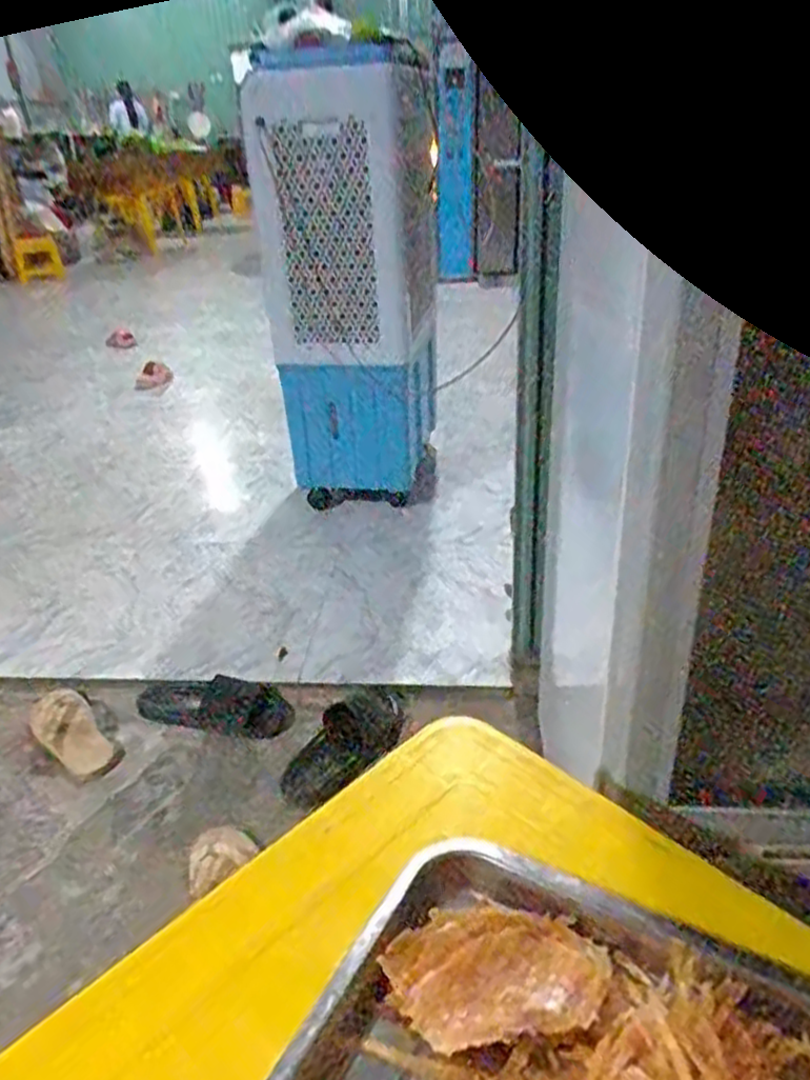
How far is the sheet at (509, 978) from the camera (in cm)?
39.3
